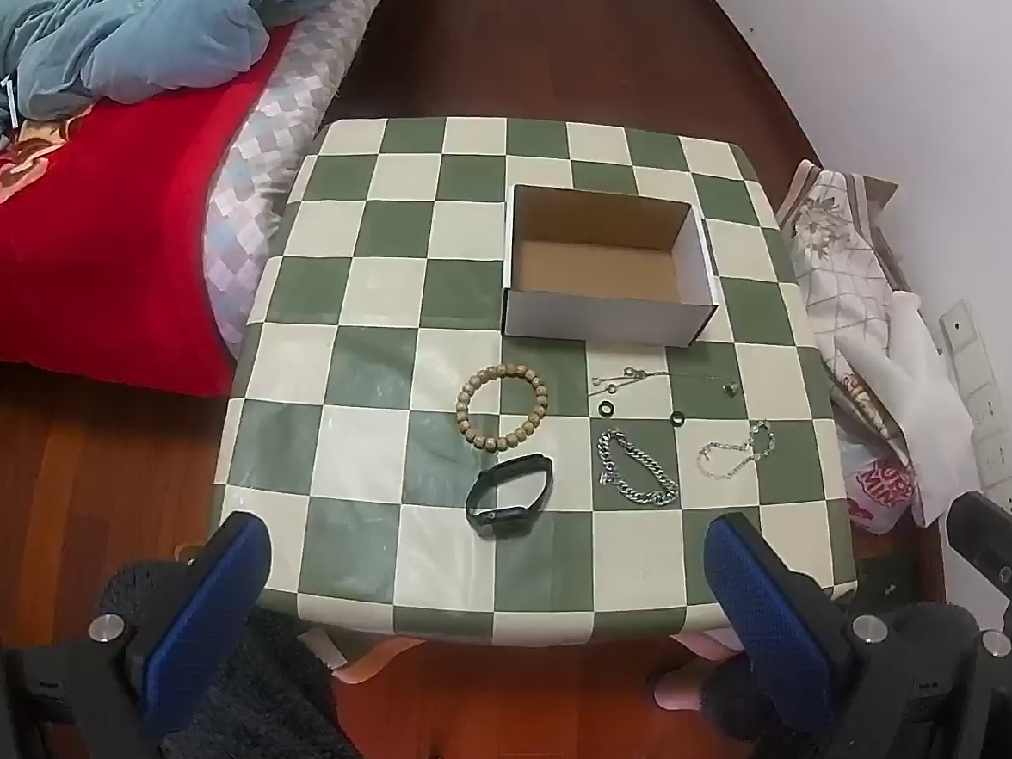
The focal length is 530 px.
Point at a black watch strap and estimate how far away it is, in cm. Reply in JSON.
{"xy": [487, 521], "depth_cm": 36.7}
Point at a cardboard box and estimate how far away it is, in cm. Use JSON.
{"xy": [611, 268], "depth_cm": 51.0}
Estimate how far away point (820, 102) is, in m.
1.127
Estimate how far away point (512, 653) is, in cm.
72.9
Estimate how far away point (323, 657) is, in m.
0.428
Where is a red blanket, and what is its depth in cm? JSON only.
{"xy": [61, 260], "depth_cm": 50.4}
